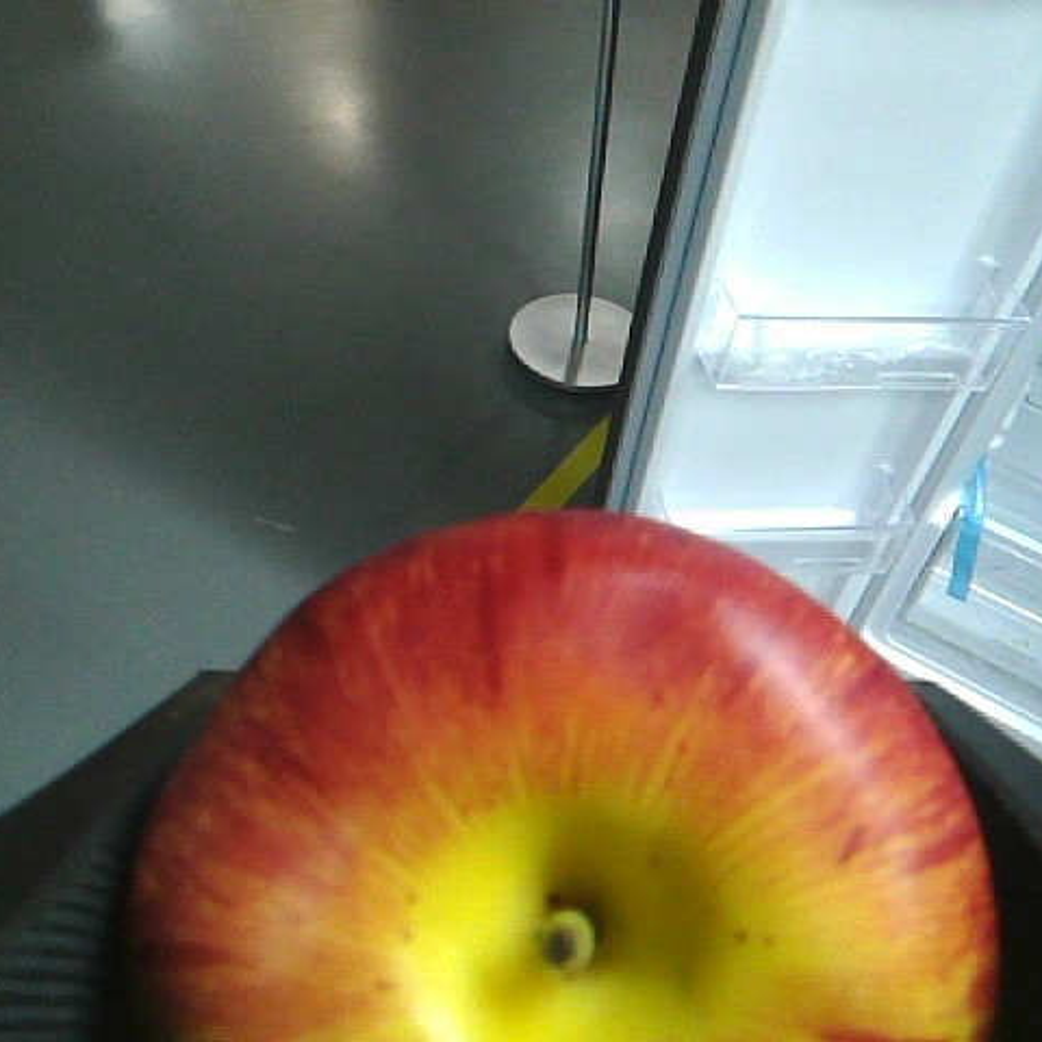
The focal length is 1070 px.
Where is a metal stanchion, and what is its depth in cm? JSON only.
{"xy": [565, 335], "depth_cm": 202.0}
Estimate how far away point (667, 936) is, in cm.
8.4
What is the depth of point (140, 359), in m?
1.89
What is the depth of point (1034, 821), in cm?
8.8
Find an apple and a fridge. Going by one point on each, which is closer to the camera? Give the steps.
Apple: at (556, 780), depth ≈ 8.5 cm
Fridge: at (951, 357), depth ≈ 101.1 cm
Comparison: 8.5 < 101.1
Answer: apple
